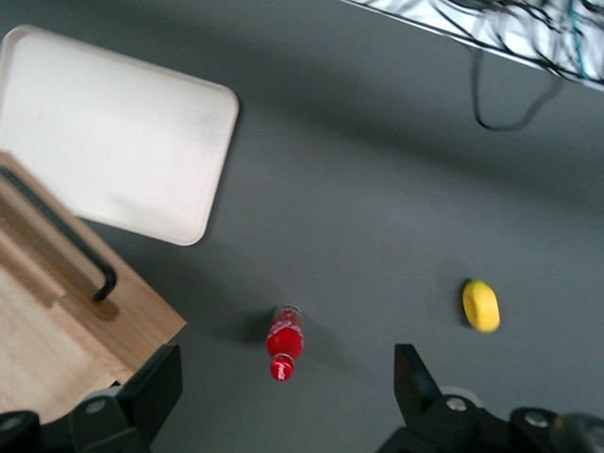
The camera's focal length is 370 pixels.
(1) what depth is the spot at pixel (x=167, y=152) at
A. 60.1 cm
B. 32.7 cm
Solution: A.
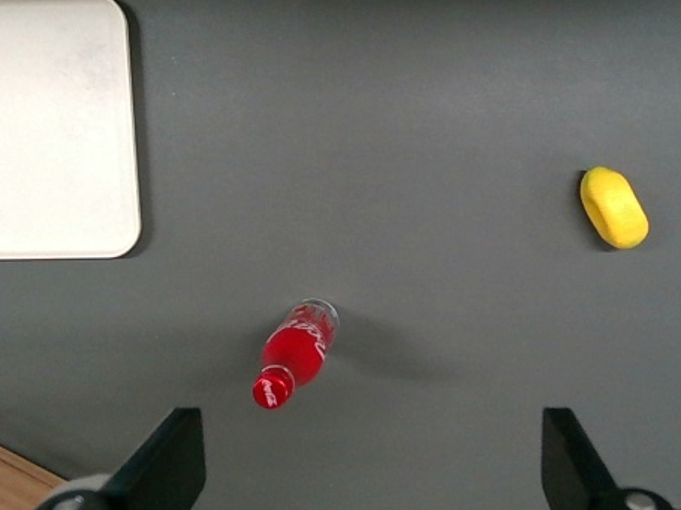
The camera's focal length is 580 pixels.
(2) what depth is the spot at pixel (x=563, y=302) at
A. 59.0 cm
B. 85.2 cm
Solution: A.
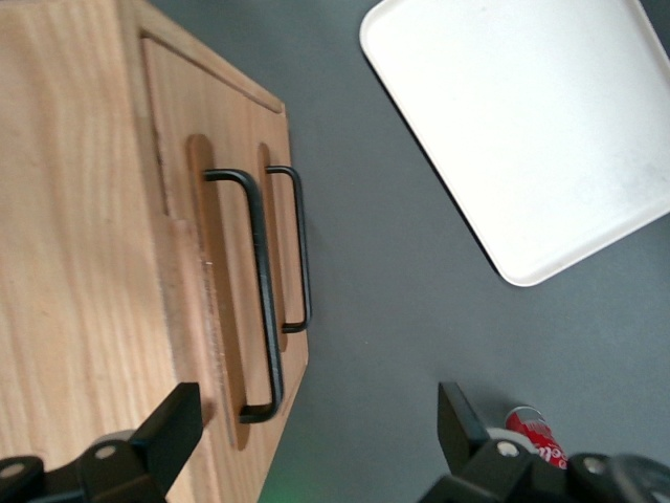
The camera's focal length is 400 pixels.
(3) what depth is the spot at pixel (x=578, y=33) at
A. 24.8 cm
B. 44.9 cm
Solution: B.
